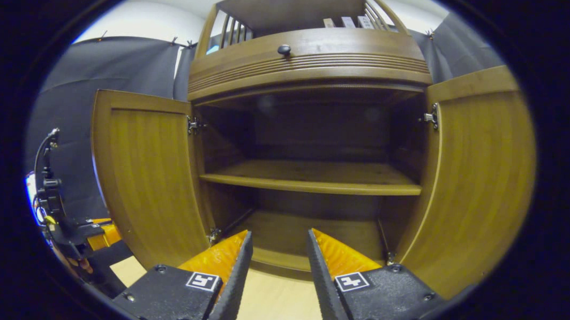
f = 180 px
Of the two, point (333, 225) and point (337, 286), which one is farther back? Tell me briefly.
Answer:
I'd go with point (333, 225).
what is distance between point (333, 225) and point (421, 137)
Tell me briefly.
Answer:
About 51.7 centimeters, straight-line.
Checking: how far is point (184, 177) from my camera right now? Tell me briefly.
Answer:
Depth: 39.3 centimeters.
